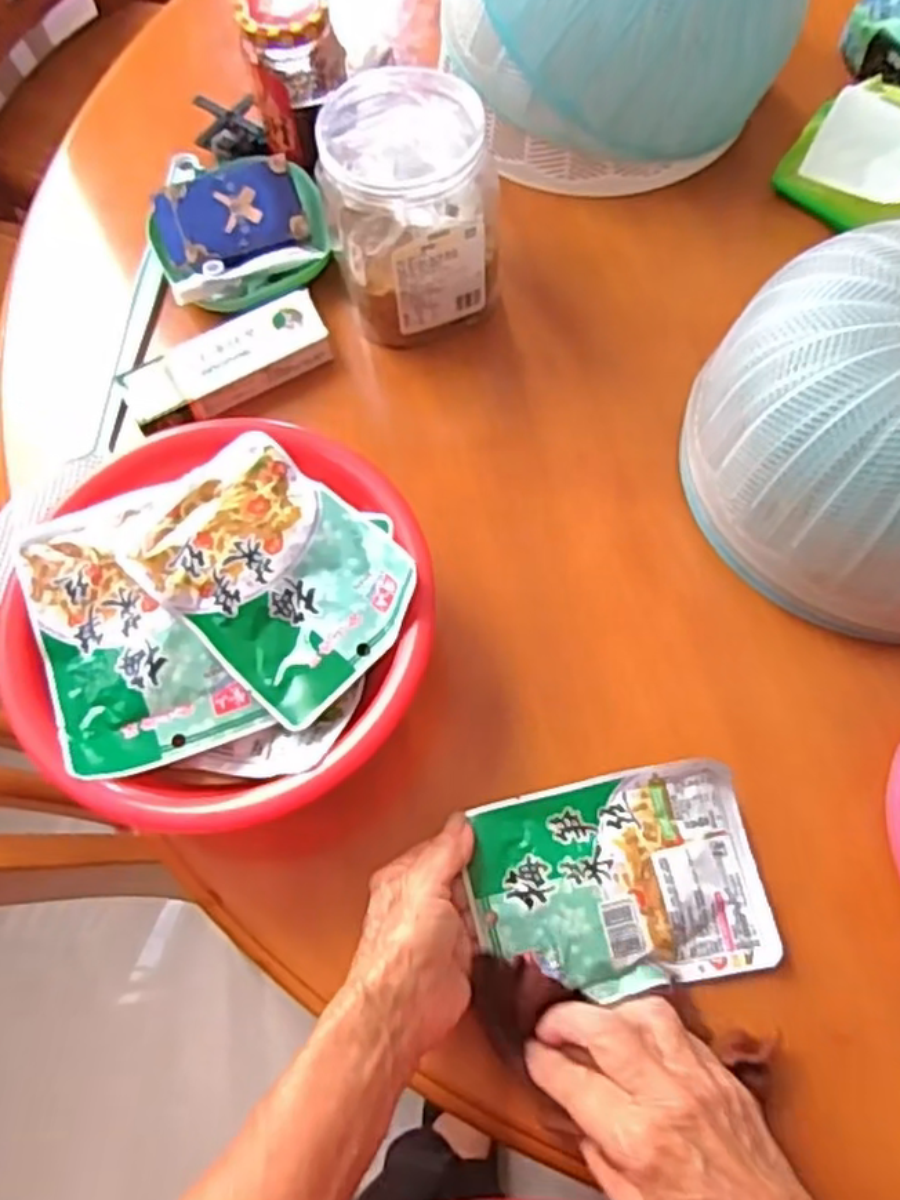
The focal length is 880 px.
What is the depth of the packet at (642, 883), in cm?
46.6
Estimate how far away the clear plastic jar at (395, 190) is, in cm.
59.3
